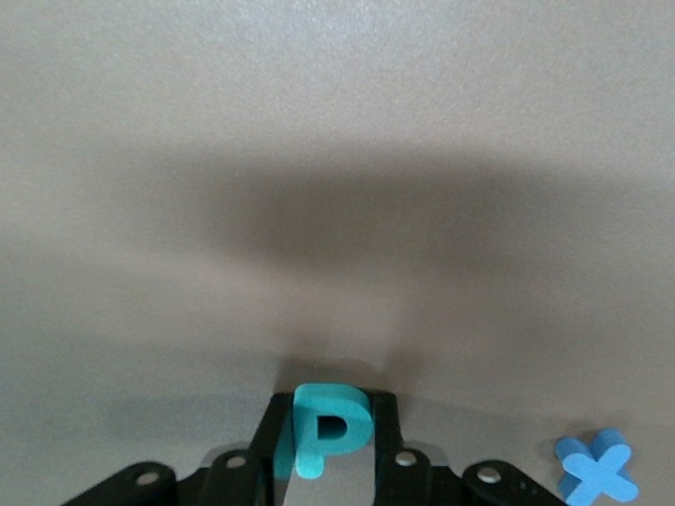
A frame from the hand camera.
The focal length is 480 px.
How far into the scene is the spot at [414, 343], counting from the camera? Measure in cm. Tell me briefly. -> 14.9 cm, roughly.
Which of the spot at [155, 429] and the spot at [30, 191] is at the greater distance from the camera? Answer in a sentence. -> The spot at [155, 429] is more distant.
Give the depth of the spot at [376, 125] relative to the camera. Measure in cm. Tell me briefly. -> Looks like 12.8 cm.
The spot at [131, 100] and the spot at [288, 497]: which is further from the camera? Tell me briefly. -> Looks like the spot at [288, 497].
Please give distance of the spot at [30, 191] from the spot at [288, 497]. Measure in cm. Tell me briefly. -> About 12.8 cm apart.
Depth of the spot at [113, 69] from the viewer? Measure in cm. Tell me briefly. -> Roughly 12.7 cm.
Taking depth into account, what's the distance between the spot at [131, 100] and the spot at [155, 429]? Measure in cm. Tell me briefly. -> Around 10.5 cm.
